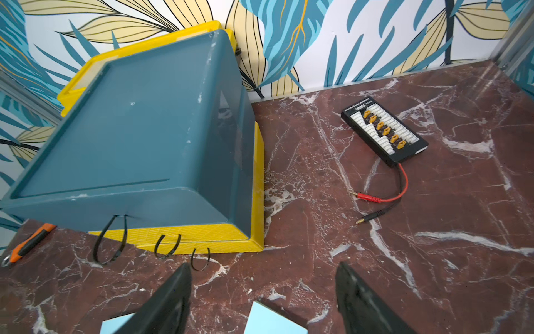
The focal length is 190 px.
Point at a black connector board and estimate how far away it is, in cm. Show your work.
Pixel: (393, 142)
Edge pixels: (357, 103), (410, 156)
Size in pixels = sqrt((410 - 357)**2 + (156 - 103)**2) = 75 px
Real size ~ 14.0 cm
Distance from the camera = focal length * real size / size in pixels = 190 * 14.0 / 75 = 35.5 cm
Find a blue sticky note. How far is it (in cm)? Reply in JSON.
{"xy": [266, 321], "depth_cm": 25.2}
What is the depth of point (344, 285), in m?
0.086
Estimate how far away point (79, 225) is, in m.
0.202
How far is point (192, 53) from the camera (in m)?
0.220
